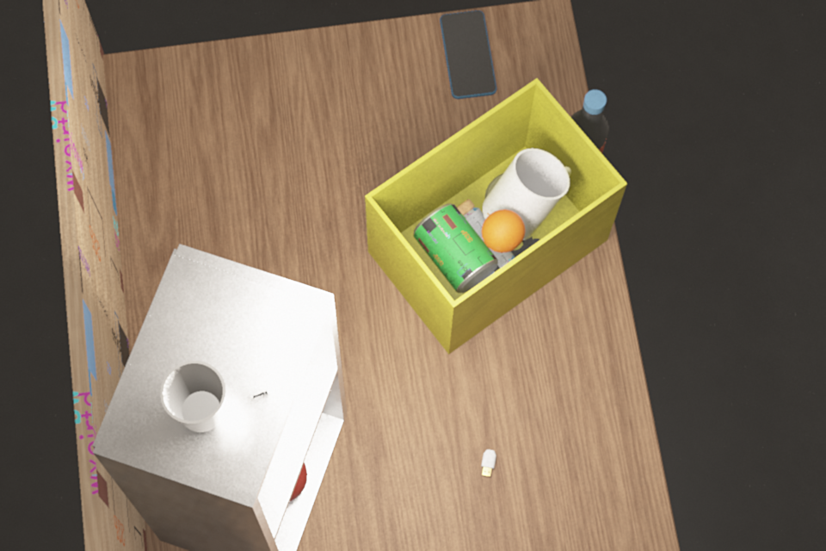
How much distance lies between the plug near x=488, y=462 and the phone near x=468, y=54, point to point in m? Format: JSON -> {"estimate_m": 0.65}
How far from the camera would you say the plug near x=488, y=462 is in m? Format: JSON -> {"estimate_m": 2.32}
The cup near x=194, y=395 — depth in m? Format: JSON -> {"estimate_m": 1.81}
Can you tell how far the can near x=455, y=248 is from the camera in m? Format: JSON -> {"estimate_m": 2.26}
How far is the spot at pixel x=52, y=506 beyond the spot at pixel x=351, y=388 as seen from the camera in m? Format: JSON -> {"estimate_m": 0.57}
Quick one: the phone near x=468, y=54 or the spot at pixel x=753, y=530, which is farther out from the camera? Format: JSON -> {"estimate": "spot at pixel x=753, y=530"}
